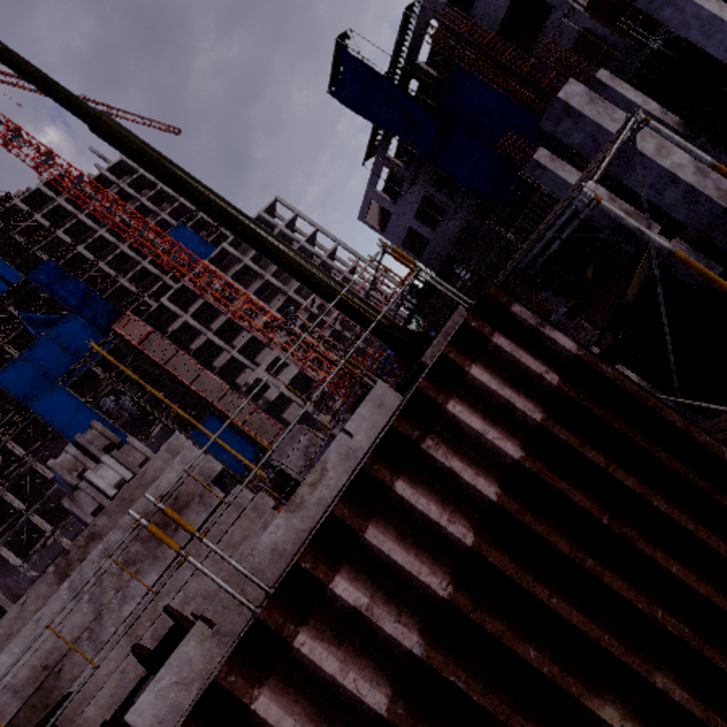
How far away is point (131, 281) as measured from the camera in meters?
75.3

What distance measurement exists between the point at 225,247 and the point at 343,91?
43.4 m

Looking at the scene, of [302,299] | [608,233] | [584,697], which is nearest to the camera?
[584,697]

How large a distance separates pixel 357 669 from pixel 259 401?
2510 inches

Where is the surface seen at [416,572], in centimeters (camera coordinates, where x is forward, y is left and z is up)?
(457, -46, -183)

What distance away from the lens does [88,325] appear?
6805cm

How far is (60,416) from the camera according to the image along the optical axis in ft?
195

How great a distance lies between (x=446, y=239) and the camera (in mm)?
42460

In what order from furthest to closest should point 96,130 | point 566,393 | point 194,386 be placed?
point 194,386, point 96,130, point 566,393

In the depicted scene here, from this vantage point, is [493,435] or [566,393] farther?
[566,393]

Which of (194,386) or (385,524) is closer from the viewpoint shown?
(385,524)

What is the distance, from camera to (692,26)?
34.1 ft

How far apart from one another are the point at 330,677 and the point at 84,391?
71.8 metres

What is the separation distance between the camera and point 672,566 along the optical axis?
16.6 feet

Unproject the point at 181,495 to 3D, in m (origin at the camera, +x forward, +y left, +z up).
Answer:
(7.38, 2.56, -1.85)

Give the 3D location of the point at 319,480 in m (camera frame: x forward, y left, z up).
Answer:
(5.61, 0.48, -1.26)

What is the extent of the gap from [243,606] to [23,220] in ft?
282

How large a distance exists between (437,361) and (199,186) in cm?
414

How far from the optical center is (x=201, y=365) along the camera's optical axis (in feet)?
219

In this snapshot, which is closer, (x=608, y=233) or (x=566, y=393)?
(x=566, y=393)

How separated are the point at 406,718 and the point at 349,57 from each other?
3597cm

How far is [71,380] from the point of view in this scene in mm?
63180

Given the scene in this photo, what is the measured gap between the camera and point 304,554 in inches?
175
